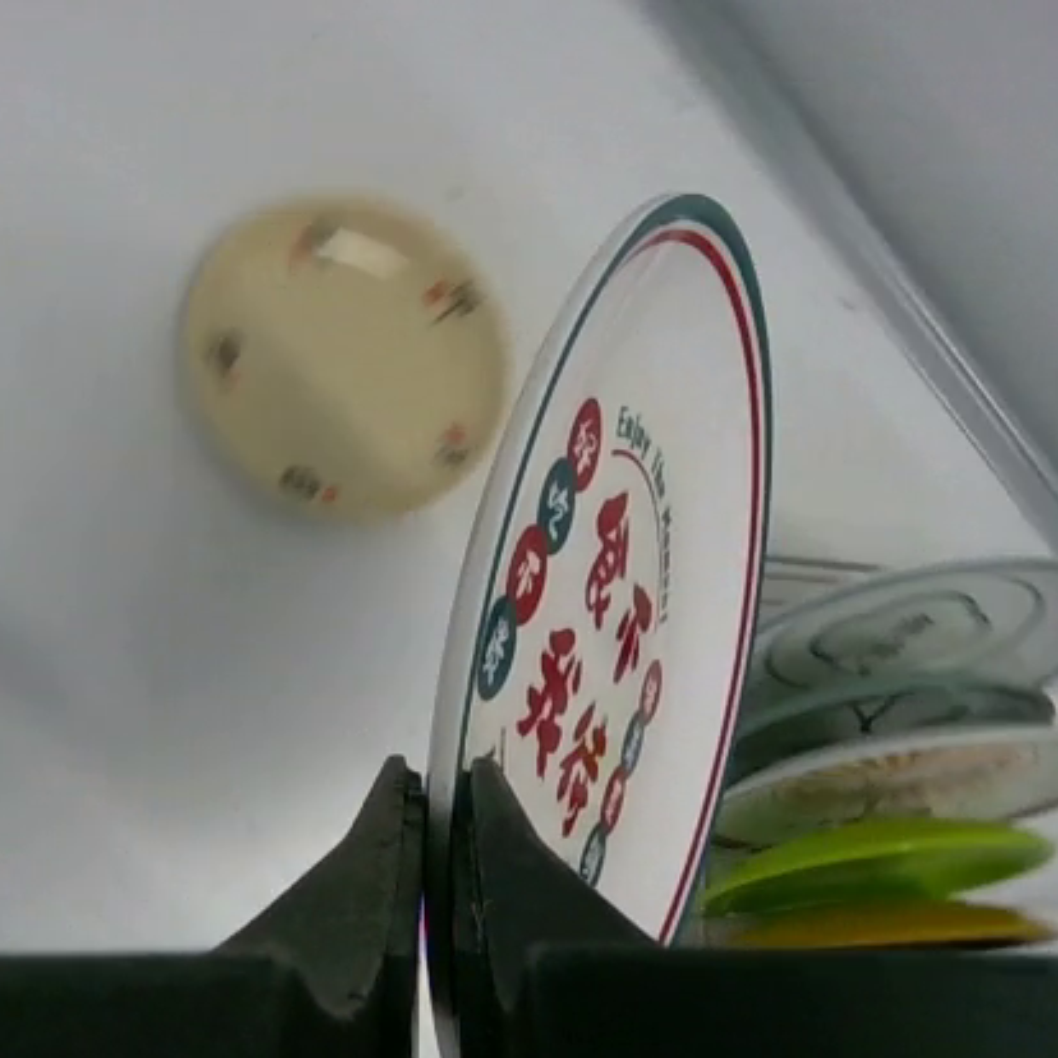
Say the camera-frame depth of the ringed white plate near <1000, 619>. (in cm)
I'd estimate 41.7 cm.
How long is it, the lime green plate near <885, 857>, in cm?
My estimate is 13.0 cm.
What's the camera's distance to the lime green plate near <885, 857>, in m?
I'd say 0.389 m.
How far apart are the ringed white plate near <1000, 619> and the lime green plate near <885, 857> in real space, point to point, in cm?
Around 11.4 cm, point to point.
